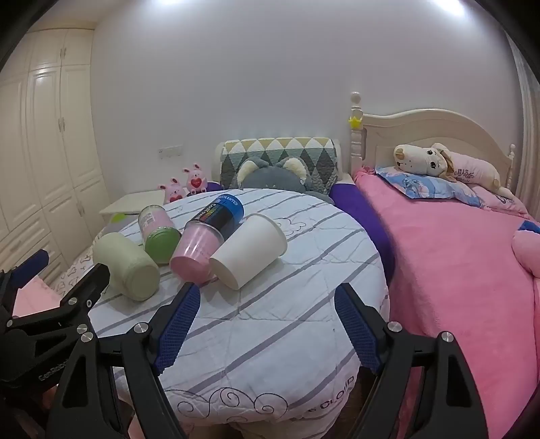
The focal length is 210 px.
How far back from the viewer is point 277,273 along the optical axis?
10.81 inches

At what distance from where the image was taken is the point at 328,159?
1048mm

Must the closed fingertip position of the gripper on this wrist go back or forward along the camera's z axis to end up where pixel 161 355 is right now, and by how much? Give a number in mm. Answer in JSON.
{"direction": "back", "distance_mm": 66}

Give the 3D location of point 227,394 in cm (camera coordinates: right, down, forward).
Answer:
(-3.4, 14.1, 13.8)

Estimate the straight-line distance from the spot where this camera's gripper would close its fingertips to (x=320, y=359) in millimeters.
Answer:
103

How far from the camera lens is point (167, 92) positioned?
1111 millimetres

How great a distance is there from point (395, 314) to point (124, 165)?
6.869 feet

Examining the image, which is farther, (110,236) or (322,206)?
(322,206)

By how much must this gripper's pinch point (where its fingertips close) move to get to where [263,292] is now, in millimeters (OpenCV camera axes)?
(-5, 38, 117)

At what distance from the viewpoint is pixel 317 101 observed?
103.6 cm

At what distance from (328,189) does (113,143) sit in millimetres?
1815

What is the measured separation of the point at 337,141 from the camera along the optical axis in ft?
3.621

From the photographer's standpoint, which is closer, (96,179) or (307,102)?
(307,102)

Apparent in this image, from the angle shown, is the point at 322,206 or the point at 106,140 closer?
the point at 322,206

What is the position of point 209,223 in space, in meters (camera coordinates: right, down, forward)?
(-0.086, -0.013, 0.310)

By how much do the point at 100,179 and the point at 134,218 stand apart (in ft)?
3.334

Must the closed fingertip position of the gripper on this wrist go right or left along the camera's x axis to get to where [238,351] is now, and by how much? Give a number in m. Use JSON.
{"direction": "left", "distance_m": 0.028}

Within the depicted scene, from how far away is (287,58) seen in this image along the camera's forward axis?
3.008 feet

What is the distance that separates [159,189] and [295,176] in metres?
1.179

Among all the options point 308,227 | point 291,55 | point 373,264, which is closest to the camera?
point 373,264

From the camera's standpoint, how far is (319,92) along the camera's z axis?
3.298 ft

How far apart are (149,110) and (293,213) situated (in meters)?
1.495

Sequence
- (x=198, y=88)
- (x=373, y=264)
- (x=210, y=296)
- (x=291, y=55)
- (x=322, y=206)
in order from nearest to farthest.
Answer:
(x=210, y=296) → (x=373, y=264) → (x=322, y=206) → (x=291, y=55) → (x=198, y=88)

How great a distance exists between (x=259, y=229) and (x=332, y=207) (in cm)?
25.3

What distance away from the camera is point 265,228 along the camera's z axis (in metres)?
0.263

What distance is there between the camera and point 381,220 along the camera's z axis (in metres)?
0.716

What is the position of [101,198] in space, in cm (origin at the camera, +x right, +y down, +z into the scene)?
(-163.7, -32.5, 157.0)
